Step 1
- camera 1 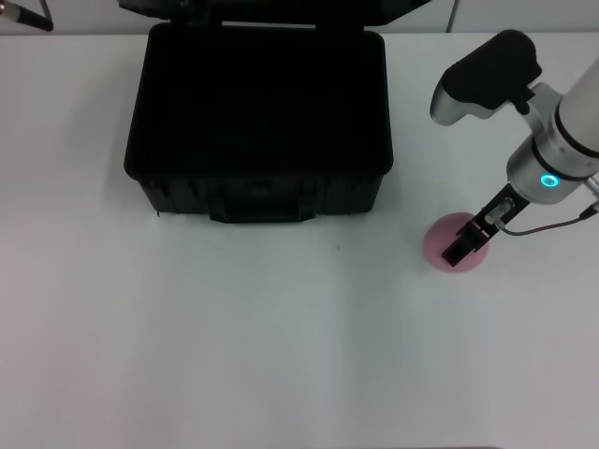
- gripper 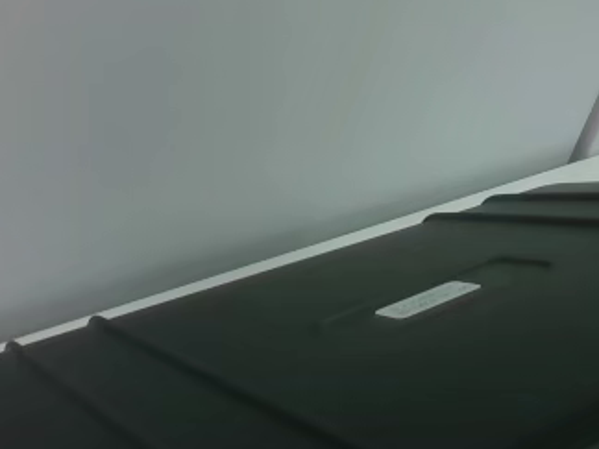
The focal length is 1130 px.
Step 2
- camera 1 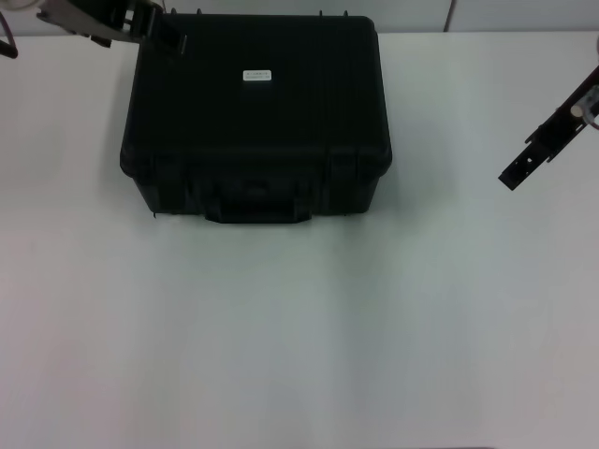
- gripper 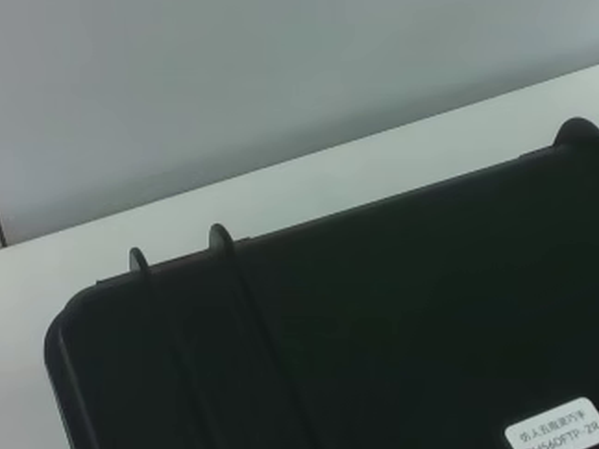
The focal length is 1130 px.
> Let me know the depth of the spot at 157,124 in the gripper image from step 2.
approximately 50.6 cm
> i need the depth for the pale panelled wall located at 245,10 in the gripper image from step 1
approximately 46.0 cm
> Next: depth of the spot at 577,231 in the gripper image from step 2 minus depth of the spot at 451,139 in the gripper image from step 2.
approximately -18.2 cm
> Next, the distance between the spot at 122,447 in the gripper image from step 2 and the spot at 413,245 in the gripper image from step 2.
approximately 11.4 cm
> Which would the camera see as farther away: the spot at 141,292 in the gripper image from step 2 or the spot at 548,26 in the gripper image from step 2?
the spot at 548,26 in the gripper image from step 2
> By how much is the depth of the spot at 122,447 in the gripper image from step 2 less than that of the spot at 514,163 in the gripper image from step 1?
31.2 cm
